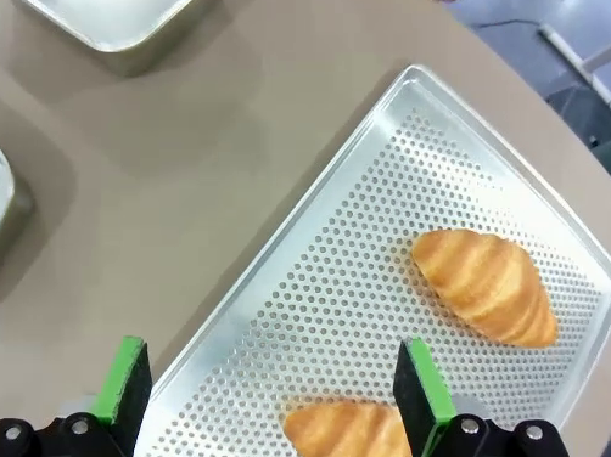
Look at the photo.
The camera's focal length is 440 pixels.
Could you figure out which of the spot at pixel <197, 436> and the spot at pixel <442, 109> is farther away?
The spot at pixel <442, 109>.
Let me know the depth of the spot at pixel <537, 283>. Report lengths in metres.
0.29 m.
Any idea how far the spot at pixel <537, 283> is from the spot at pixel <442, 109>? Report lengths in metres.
0.15 m.
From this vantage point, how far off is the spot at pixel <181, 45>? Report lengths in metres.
0.30 m.
